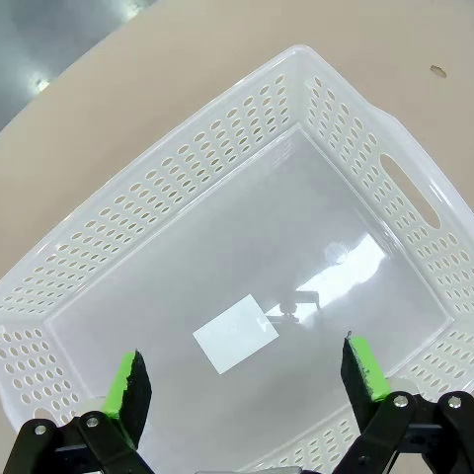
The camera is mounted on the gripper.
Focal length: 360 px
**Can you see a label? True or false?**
true

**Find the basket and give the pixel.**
(211, 157)

